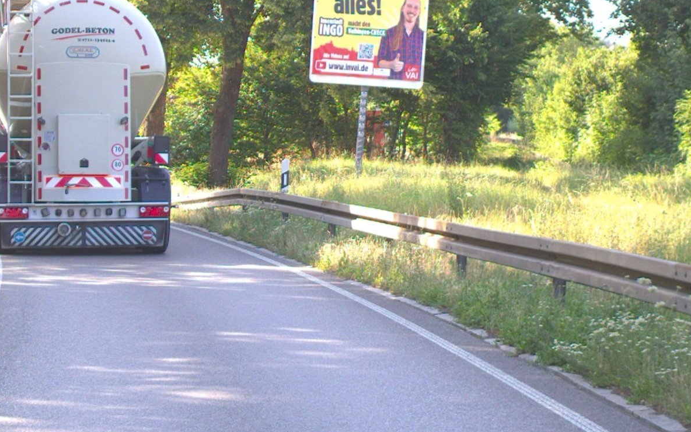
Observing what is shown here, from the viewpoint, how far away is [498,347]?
15.5 m

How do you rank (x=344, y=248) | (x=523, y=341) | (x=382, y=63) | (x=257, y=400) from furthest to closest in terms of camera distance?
1. (x=382, y=63)
2. (x=344, y=248)
3. (x=523, y=341)
4. (x=257, y=400)

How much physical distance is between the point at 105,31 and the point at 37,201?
255 centimetres

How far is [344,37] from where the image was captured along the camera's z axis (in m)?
44.1

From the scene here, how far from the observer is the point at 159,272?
2398cm

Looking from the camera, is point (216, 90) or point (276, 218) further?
point (216, 90)

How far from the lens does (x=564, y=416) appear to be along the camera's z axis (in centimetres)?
1156

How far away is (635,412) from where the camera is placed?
1161cm

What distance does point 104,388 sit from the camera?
1261cm

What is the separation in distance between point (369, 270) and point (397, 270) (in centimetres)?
117

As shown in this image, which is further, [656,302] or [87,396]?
[656,302]

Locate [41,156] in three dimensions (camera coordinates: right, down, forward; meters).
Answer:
(-4.73, -0.92, 30.98)

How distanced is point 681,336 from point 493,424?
161 cm

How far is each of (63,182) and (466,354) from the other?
13495 mm

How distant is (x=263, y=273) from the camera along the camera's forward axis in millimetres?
24258

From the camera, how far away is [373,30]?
44.0 meters

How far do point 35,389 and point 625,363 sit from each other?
12.1 ft

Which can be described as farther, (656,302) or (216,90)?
(216,90)

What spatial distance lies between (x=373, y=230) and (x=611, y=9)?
1979 inches

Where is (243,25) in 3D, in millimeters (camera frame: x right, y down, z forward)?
(-2325, -4307, 45384)

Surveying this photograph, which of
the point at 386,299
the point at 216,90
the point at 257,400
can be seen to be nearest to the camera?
the point at 257,400

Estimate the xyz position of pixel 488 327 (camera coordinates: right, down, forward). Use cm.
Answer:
(119, 92, 1677)

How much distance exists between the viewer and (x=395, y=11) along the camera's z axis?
44.0 m
